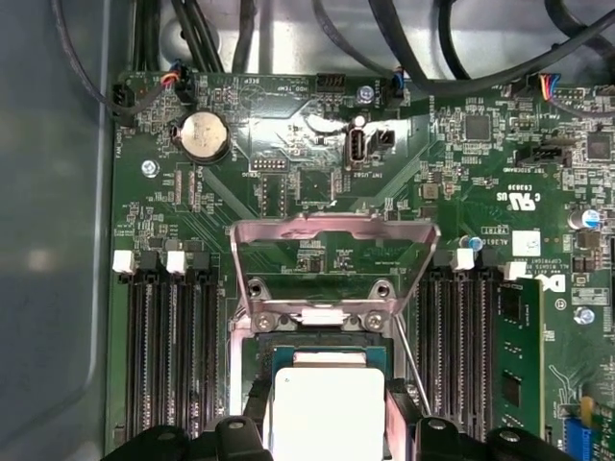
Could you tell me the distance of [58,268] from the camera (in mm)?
131

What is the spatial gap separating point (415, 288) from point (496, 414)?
0.208 ft

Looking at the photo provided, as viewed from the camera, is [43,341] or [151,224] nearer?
[43,341]

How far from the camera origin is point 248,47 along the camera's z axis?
7.32 inches

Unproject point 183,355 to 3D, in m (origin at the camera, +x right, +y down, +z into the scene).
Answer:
(-0.052, 0.051, 0.161)

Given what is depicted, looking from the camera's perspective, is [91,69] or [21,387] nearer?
[21,387]

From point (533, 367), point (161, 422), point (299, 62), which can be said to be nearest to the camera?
point (533, 367)

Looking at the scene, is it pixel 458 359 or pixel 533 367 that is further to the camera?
pixel 458 359

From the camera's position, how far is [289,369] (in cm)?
14.7

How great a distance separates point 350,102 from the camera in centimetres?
17.2

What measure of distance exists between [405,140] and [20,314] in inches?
6.21

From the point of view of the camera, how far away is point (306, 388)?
14.7cm

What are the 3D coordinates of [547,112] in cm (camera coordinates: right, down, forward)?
(11.2, -5.7, 17.6)

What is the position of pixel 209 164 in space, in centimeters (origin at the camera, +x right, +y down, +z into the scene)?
(-4.3, -3.1, 16.8)

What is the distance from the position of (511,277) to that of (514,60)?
11.4 cm

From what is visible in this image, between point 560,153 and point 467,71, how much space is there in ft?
0.195

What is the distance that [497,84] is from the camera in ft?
0.555

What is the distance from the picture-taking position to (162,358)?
161 millimetres

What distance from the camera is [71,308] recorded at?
13.9cm

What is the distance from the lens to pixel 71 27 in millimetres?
137

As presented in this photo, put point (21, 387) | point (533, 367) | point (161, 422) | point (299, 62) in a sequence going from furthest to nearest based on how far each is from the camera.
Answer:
point (299, 62) > point (161, 422) > point (533, 367) > point (21, 387)

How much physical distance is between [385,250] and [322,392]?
6.6 centimetres

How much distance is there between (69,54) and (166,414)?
0.144 metres
